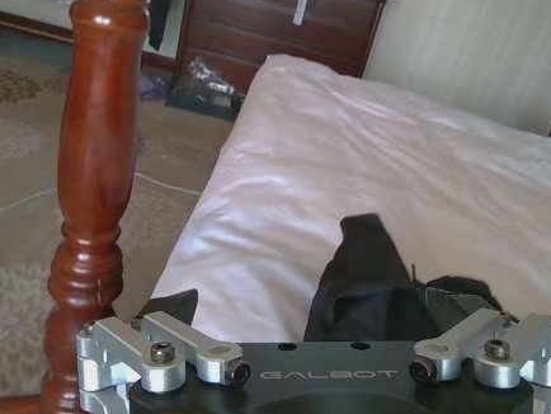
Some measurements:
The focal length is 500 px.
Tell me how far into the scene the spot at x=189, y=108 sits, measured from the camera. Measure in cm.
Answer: Its depth is about 291.0 cm.
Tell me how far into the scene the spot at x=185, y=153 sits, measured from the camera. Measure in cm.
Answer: Its depth is about 235.9 cm.
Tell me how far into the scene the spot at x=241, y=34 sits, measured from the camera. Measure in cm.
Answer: Its depth is about 302.3 cm.
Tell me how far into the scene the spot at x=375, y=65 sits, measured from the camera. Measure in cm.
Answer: Its depth is about 353.7 cm.
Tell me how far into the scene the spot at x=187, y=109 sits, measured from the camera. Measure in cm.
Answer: Its depth is about 289.8 cm.
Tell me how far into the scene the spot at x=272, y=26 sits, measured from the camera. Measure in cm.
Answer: Its depth is about 299.0 cm.
